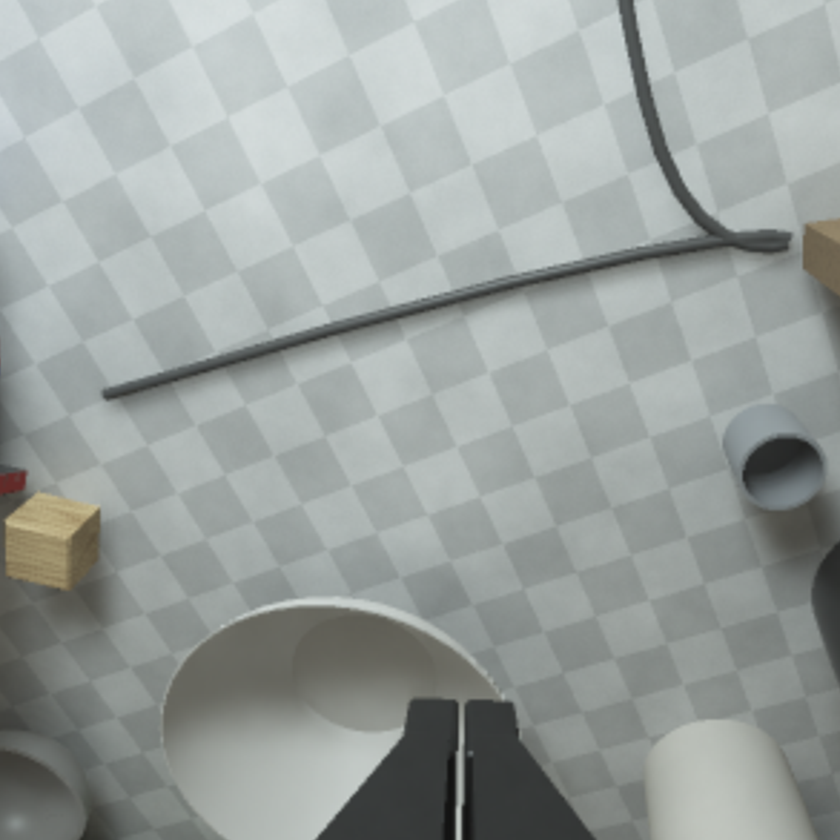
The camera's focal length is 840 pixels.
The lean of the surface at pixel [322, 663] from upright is 90°.
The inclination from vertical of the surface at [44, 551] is 90°.
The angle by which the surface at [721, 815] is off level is 89°.
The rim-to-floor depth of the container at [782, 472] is 3.0 centimetres.
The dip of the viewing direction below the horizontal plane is 67°.
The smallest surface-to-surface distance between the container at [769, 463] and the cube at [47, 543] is 29.7 centimetres.
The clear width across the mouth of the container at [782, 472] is 3.1 centimetres.
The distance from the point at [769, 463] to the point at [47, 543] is 33.0 centimetres.
